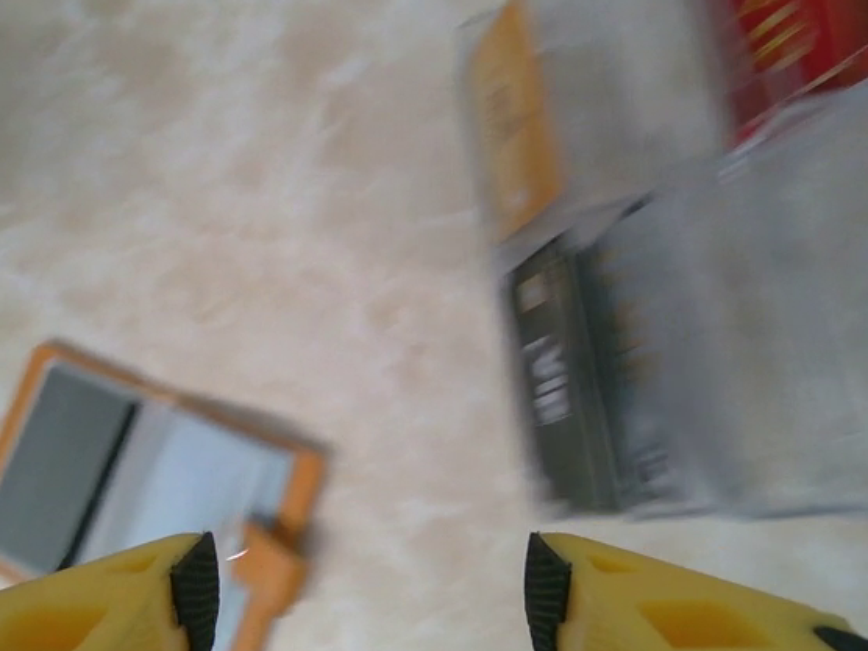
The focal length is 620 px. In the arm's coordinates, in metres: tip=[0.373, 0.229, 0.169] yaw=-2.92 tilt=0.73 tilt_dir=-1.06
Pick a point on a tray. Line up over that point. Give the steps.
Tray: pixel (681, 261)
Where the gripper would land: (466, 515)
Error right in the picture ≈ 0.069 m
Error up in the picture ≈ 0.071 m
Picture right, in the arm's axes = (cos(yaw), sin(yaw)) = (cos(-2.92), sin(-2.92)) = (-0.976, -0.220)
Picture up, in the arm's axes = (-sin(yaw), cos(yaw)) = (0.220, -0.976)
Move = error right · picture right + error up · picture up = 0.069 · (-0.976, -0.220) + 0.071 · (0.220, -0.976) = (-0.052, -0.084) m
Target = tip + move = (0.373, 0.229) + (-0.052, -0.084) = (0.321, 0.145) m
Length of the move = √((-0.052)² + (-0.084)²) = 0.099 m
Already lined up (within 0.02 m)? 0.099 ≥ 0.02, so no
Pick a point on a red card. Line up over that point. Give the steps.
Red card: pixel (789, 13)
Where the gripper would land: (466, 515)
Error right in the picture ≈ 0.098 m
Error up in the picture ≈ 0.132 m
Picture right, in the arm's axes = (cos(yaw), sin(yaw)) = (cos(-2.92), sin(-2.92)) = (-0.976, -0.220)
Picture up, in the arm's axes = (-sin(yaw), cos(yaw)) = (0.220, -0.976)
Move = error right · picture right + error up · picture up = 0.098 · (-0.976, -0.220) + 0.132 · (0.220, -0.976) = (-0.067, -0.150) m
Target = tip + move = (0.373, 0.229) + (-0.067, -0.150) = (0.306, 0.079) m
Length of the move = √((-0.067)² + (-0.150)²) = 0.164 m
Already lined up (within 0.02 m)? 0.164 ≥ 0.02, so no
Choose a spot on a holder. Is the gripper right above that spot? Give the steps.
Holder: pixel (152, 487)
Where the gripper would land: (466, 515)
Error right in the picture ≈ -0.133 m
Error up in the picture ≈ 0.010 m
Picture right, in the arm's axes = (cos(yaw), sin(yaw)) = (cos(-2.92), sin(-2.92)) = (-0.976, -0.220)
Picture up, in the arm's axes = (-sin(yaw), cos(yaw)) = (0.220, -0.976)
Move = error right · picture right + error up · picture up = -0.133 · (-0.976, -0.220) + 0.010 · (0.220, -0.976) = (0.132, 0.020) m
Target = tip + move = (0.373, 0.229) + (0.132, 0.020) = (0.505, 0.249) m
Length of the move = √(0.132² + 0.020²) = 0.134 m
Lined up (within 0.02 m)? 0.134 ≥ 0.02, so no
